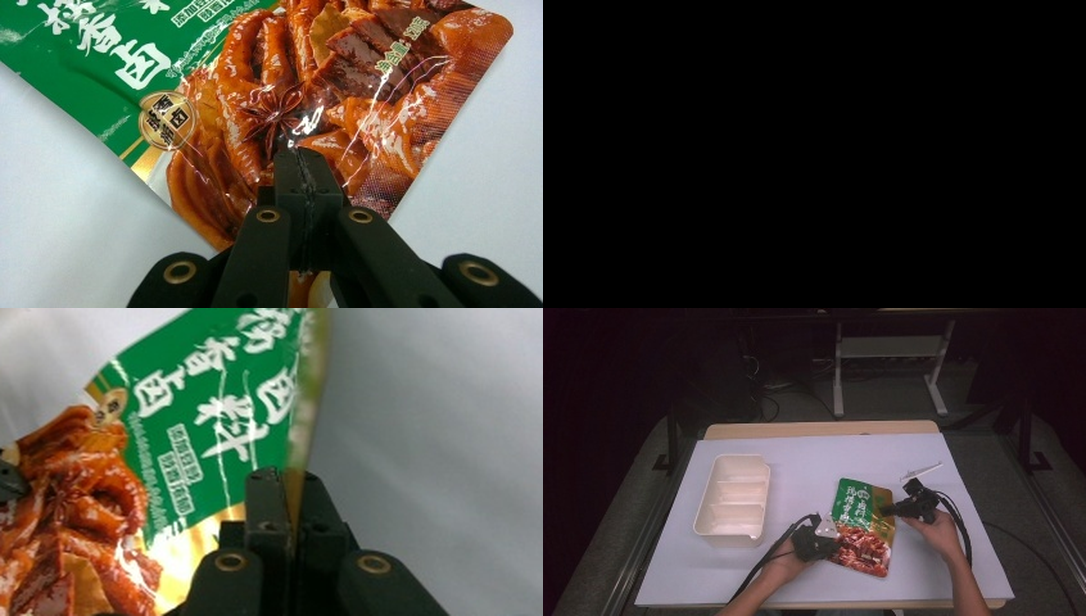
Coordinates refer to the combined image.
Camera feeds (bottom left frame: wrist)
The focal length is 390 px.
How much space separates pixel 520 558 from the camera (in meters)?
0.112

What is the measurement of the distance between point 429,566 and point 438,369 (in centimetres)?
6.8

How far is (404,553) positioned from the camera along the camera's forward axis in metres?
0.122

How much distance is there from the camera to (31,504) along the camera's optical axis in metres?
0.169

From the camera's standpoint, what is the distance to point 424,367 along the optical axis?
0.472ft

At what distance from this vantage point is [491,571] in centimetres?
11.3

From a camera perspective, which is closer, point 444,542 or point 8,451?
point 444,542

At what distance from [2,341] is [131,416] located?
160mm

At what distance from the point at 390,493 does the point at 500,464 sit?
33 mm

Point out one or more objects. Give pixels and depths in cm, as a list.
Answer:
- pouch (201, 423): 15.4 cm

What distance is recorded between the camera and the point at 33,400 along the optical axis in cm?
21.5

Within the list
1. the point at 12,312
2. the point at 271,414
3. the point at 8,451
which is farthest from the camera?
the point at 12,312

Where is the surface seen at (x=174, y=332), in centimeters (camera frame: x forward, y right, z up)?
(18.2, -4.5, 6.0)

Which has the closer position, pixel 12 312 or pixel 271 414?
pixel 271 414

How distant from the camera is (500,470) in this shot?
0.123 m

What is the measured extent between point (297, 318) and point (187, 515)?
0.090 metres

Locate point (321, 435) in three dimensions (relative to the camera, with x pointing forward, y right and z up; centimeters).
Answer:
(14.7, 1.8, 1.0)

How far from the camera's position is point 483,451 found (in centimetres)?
12.6
